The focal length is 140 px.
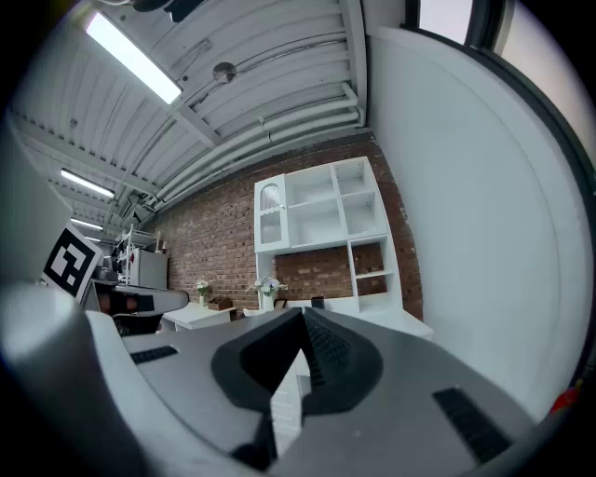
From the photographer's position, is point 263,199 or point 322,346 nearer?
point 322,346

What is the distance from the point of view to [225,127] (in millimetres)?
1400

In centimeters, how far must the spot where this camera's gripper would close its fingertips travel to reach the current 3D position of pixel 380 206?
98.0

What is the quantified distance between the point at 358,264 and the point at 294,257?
0.56 metres

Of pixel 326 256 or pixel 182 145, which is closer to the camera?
pixel 326 256

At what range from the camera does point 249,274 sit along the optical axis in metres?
1.41

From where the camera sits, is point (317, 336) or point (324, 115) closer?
point (317, 336)

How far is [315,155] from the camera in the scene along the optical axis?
1462mm

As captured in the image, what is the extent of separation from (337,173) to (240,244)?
4.043ft

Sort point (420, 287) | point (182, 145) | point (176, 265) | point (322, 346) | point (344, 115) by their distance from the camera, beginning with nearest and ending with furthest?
1. point (322, 346)
2. point (420, 287)
3. point (344, 115)
4. point (182, 145)
5. point (176, 265)

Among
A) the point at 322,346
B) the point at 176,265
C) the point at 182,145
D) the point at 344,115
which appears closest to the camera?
the point at 322,346

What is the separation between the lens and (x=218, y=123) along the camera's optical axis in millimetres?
1318

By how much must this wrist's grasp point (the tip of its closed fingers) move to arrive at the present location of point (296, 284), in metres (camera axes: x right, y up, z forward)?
(-0.031, -0.357, 1.136)

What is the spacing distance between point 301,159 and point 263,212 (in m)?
0.87

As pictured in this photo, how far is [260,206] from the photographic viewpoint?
113.5 centimetres

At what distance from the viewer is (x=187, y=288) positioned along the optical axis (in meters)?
1.67

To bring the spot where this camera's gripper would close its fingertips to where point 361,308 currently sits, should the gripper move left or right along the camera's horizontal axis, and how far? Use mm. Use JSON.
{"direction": "right", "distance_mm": 421}

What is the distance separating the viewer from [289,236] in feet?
3.33

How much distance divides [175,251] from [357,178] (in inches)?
111.66

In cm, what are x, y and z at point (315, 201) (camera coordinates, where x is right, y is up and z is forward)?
(10.7, 28.1, 101.7)

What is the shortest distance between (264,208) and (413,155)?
48.75 inches

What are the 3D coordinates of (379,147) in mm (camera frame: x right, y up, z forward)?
(863, 1009, 1264)

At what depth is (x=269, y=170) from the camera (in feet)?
5.26

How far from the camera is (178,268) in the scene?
1.81m

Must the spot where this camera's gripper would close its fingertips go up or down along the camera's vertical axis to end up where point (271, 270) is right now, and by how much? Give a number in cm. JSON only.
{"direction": "down", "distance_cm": 23.0}

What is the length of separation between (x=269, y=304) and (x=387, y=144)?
5.714ft

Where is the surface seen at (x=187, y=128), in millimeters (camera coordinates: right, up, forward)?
(-1289, 1272, 1086)
